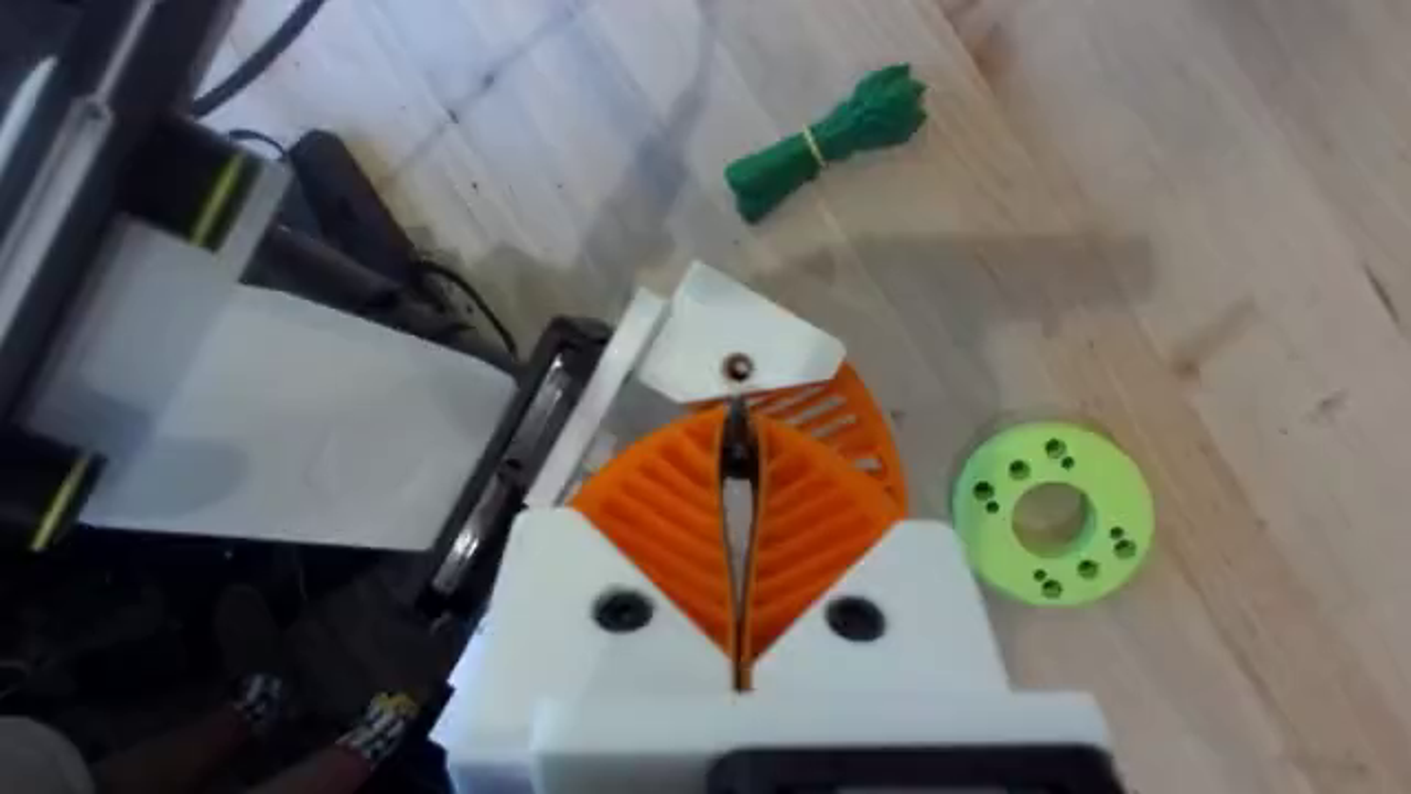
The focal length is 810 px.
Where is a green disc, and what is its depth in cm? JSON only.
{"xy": [1041, 453], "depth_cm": 38.0}
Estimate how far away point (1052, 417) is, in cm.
39.2
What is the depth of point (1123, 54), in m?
0.361
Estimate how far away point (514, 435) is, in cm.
23.0
